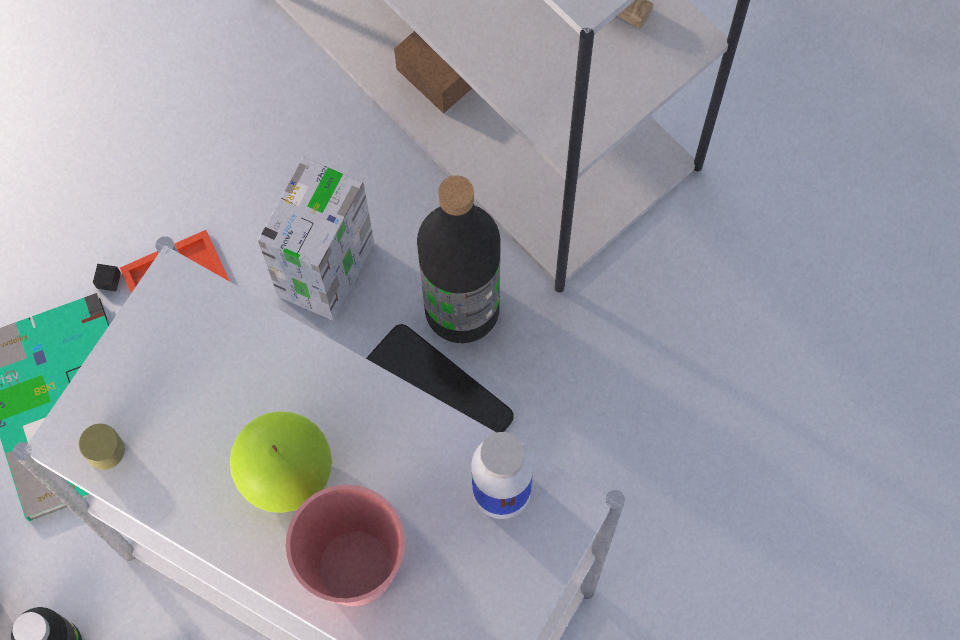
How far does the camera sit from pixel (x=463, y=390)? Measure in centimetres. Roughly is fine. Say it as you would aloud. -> One hundred seventy-one centimetres.
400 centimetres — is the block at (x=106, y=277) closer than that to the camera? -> Yes.
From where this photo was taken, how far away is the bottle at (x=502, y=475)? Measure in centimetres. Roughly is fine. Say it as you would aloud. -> One hundred seventeen centimetres.
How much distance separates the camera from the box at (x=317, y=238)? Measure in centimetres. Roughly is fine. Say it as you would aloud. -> One hundred sixty centimetres.
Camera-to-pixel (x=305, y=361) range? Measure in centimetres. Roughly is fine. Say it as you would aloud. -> One hundred thirty-one centimetres.
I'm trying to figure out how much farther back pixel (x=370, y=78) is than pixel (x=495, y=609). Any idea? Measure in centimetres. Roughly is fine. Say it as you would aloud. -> Fifty-seven centimetres.
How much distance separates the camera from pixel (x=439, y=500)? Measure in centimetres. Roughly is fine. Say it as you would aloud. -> One hundred twenty-seven centimetres.
